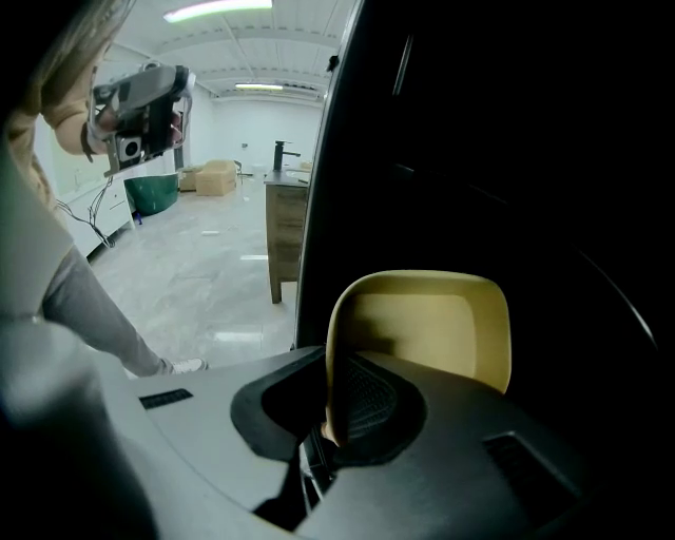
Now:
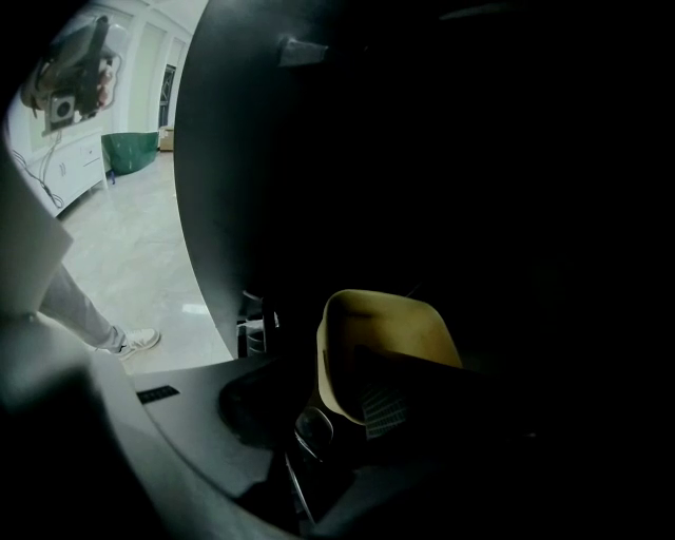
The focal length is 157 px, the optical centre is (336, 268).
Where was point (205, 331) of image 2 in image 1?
[250, 359]
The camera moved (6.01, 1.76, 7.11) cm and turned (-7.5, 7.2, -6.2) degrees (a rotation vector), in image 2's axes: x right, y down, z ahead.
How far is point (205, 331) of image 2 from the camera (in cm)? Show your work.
Same point in image 1: (250, 359)
Lens distortion: too large to triangulate
Depth by eye ≈ 59.3 cm
